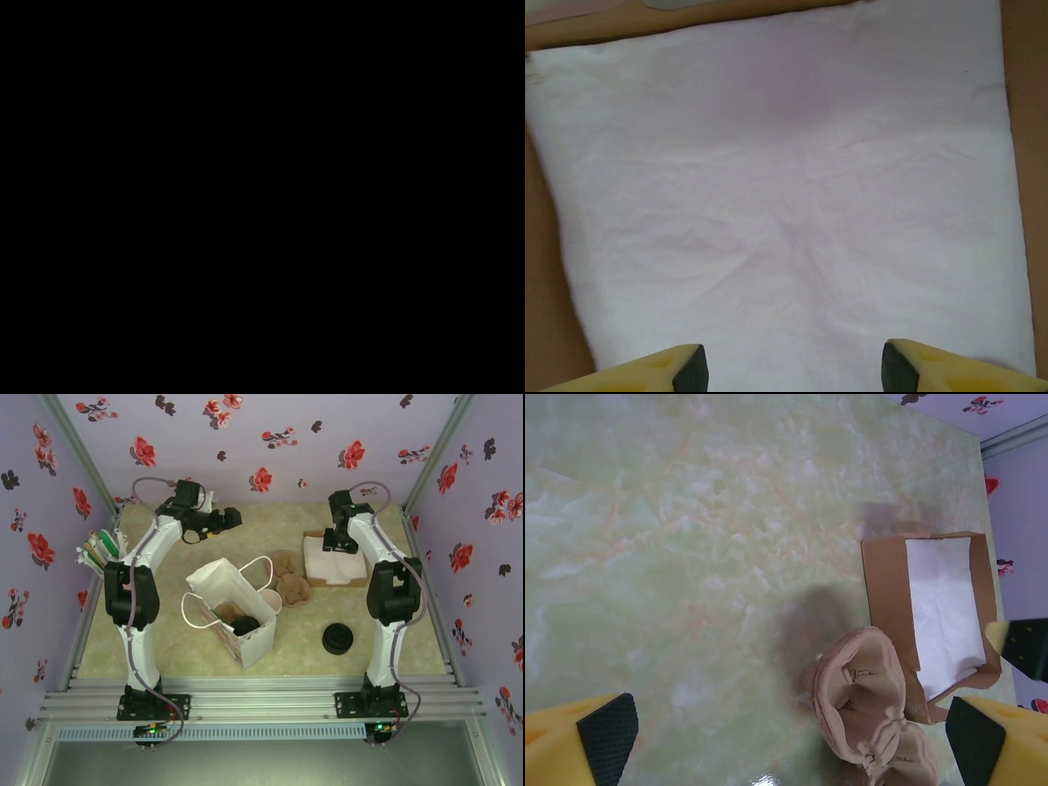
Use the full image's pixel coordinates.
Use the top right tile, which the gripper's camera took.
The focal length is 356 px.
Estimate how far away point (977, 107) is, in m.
0.156
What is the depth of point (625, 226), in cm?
16.2
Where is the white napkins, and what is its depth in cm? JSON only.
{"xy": [786, 209], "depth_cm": 16.4}
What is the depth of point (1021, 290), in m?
0.163
